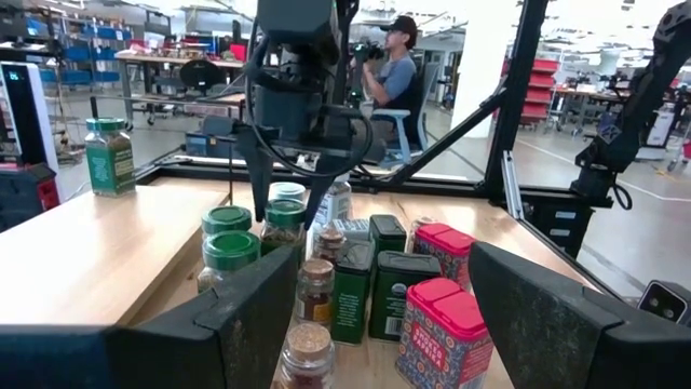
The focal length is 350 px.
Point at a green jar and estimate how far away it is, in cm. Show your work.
Location: (284, 223)
Endpoints: (263, 229), (305, 232)
Apparent size = √((305 - 263)² + (232 - 229)²) = 42 px
Physical size ≈ 4.3 cm
Distance from the camera = focal length × physical size / apparent size = 350 × 4.3 / 42 = 35.8 cm
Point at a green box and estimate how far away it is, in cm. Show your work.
Location: (406, 269)
Endpoints: (398, 339), (410, 254)
Apparent size = √((410 - 398)² + (339 - 254)²) = 86 px
Physical size ≈ 8.3 cm
Distance from the camera = focal length × physical size / apparent size = 350 × 8.3 / 86 = 33.8 cm
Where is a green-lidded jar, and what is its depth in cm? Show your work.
Location: (106, 141)
Endpoints: (105, 118), (113, 196)
Apparent size = √((113 - 105)² + (196 - 118)²) = 78 px
Physical size ≈ 10.8 cm
Distance from the camera = focal length × physical size / apparent size = 350 × 10.8 / 78 = 48.5 cm
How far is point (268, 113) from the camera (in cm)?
29.0
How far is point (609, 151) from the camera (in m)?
0.75
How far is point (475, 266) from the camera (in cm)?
10.2
